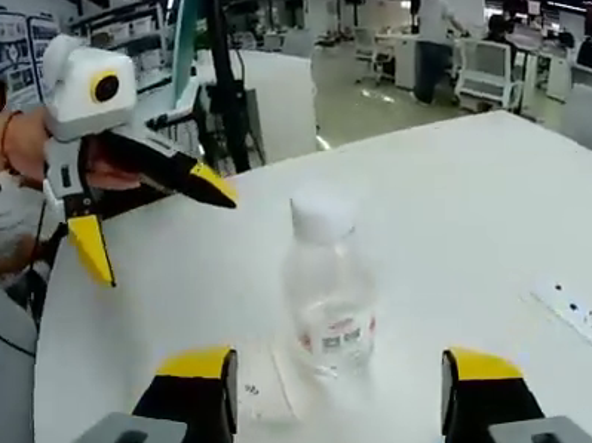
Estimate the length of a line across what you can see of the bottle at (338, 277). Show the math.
Real size: about 4.8 cm
Endpoints: (286, 287), (369, 272)
Apparent size = sqrt((369 - 286)^2 + (287 - 272)^2) = 84 px
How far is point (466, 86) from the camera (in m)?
2.448
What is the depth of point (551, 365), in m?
0.217
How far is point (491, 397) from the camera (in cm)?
6.4
